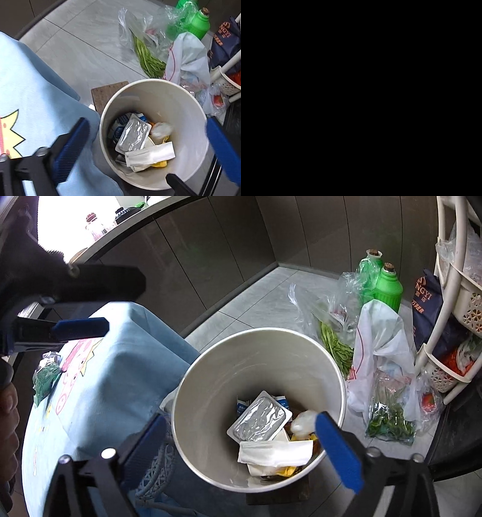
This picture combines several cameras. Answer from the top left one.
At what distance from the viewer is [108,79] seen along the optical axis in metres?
0.81

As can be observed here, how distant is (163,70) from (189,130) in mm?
516

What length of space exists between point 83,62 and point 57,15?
0.46 m

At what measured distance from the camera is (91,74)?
807 mm

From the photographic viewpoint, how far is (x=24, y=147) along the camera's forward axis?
0.14 metres

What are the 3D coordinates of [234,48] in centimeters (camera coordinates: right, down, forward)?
(53.4, -22.6, 57.2)

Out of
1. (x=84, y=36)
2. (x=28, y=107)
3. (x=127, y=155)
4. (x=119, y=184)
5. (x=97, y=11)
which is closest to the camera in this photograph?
(x=28, y=107)

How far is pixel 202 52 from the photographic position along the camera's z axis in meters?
0.62

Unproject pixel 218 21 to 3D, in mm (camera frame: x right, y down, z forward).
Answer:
(684, -537, 857)

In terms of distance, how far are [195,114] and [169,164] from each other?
5.52 inches

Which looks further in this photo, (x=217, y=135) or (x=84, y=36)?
(x=84, y=36)

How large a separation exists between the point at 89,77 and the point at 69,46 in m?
0.24

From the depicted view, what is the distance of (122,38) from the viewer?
809 millimetres

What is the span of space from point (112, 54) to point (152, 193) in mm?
754

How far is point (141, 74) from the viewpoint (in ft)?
2.75

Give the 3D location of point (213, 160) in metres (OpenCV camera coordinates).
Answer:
(0.485, 0.363, 0.703)

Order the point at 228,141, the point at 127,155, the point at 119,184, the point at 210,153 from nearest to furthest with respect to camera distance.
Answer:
the point at 228,141 < the point at 127,155 < the point at 119,184 < the point at 210,153

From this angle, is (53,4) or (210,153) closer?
(210,153)

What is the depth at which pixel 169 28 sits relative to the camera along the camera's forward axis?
681mm

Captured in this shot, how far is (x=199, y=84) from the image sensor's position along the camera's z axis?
738 mm

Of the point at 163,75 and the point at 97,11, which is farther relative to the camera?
the point at 97,11

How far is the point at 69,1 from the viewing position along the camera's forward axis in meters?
0.99

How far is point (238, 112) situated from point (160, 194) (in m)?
0.61
